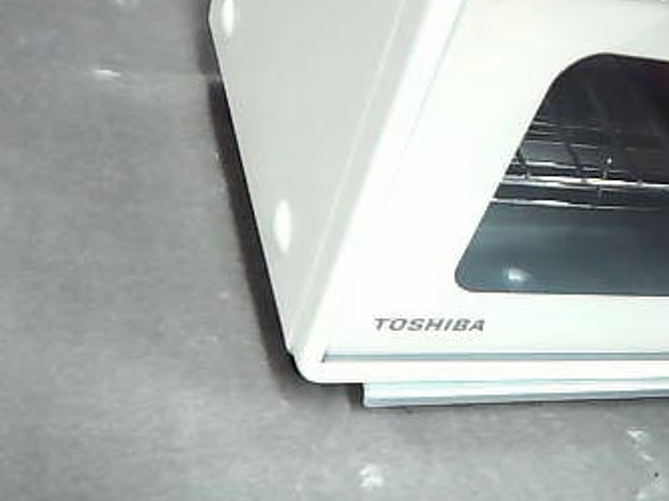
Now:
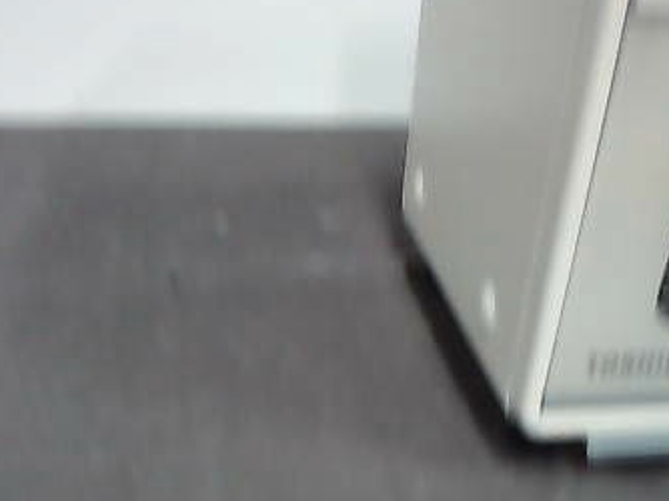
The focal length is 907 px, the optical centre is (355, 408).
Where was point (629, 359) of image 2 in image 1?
[418, 322]
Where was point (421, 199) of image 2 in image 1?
[229, 31]
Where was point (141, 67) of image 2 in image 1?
out of view
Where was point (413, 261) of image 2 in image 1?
[217, 87]
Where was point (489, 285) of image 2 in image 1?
[285, 208]
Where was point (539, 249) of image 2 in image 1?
[339, 209]
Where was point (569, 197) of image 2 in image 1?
[376, 176]
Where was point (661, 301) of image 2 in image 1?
[459, 271]
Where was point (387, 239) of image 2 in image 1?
[192, 46]
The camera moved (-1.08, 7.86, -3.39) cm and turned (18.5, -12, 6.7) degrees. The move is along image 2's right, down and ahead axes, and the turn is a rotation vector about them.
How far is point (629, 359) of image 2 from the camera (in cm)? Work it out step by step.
In image 1: (418, 322)
Lens distortion: small
Without the rotation = (418, 322) rotated by (-18.5, 12, -6.7) degrees = (626, 602)
Parallax in y = 602 - 359 = 243 px
Pixels from centre = 602 - 408 = 194 px
Depth = (focal length * move down - pixels from centre * move ahead) / parallax = (907 * 7.86 - 194 * (-3.39)) / 243 = (7129.02 - (-657.66)) / 243 = 7786.68 / 243 = 32.0 cm
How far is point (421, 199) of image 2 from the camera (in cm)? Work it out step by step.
In image 1: (229, 31)
Lens distortion: small
Without the rotation = (229, 31) rotated by (-18.5, 12, -6.7) degrees = (400, 351)
Parallax in y = 351 - 199 = 152 px
Pixels from centre = 351 - 408 = -57 px
Depth = (focal length * move down - pixels from centre * move ahead) / parallax = (907 * 7.86 - (-57) * (-3.39)) / 152 = (7129.02 - 193.23) / 152 = 6935.79 / 152 = 45.6 cm
